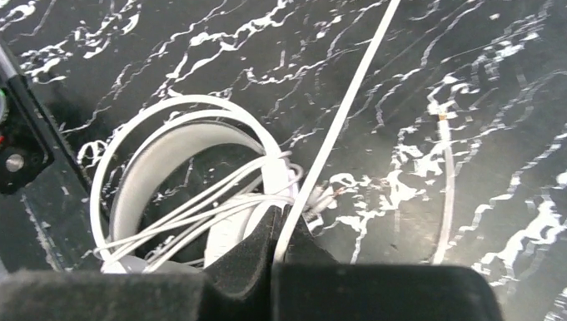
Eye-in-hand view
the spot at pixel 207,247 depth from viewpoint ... 9.7 inches
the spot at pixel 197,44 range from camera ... 15.5 inches
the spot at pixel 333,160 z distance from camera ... 13.2 inches
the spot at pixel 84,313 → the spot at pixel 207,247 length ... 8.7 inches
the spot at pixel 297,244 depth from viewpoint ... 3.9 inches
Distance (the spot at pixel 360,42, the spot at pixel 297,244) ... 11.7 inches
